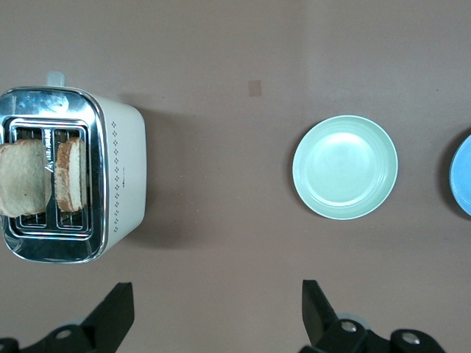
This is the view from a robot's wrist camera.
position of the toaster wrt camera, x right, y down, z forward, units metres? (-0.247, -0.087, 0.375)
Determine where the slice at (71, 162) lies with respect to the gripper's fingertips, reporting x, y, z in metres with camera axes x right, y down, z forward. (-0.200, -0.084, 0.194)
